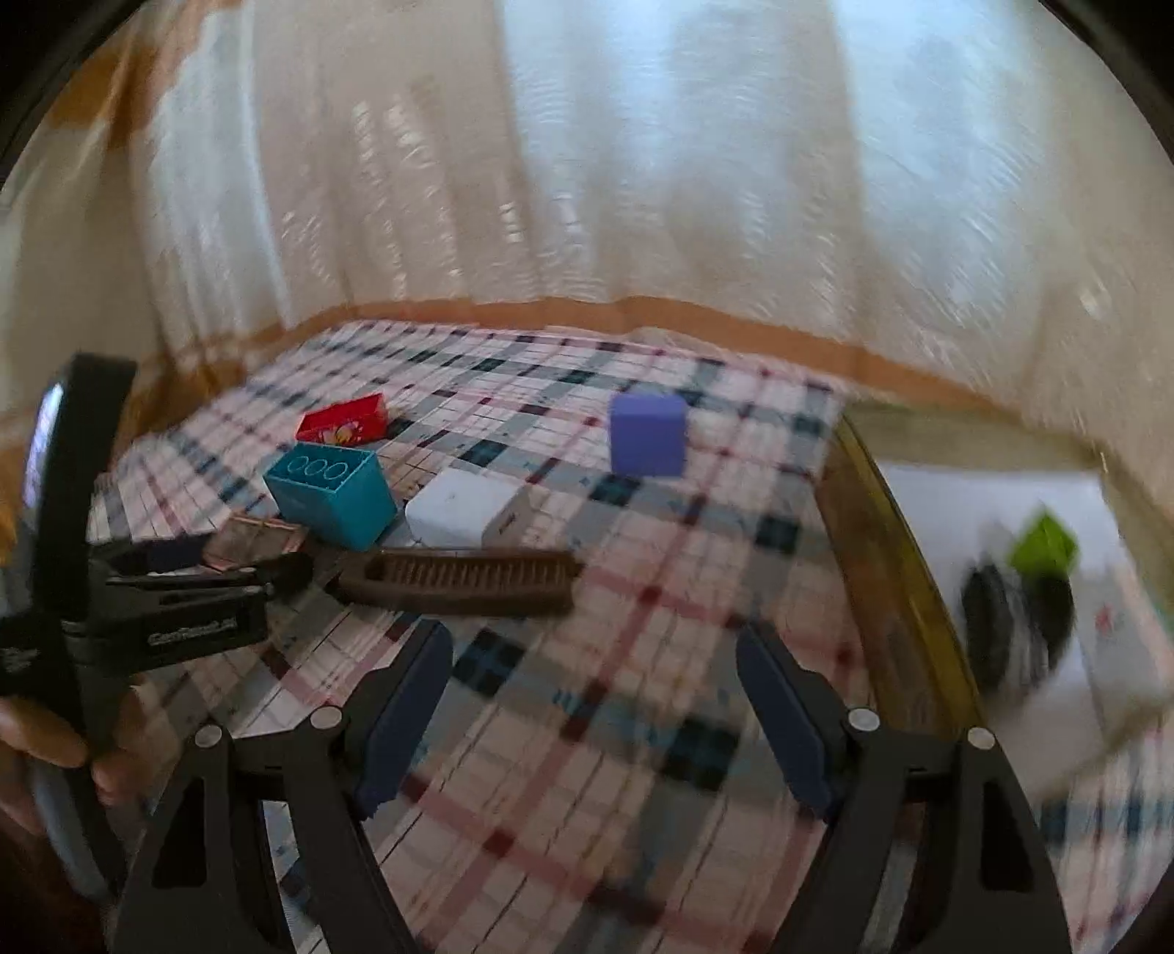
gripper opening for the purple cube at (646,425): 3.7 centimetres.
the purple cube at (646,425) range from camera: 21.6 centimetres.
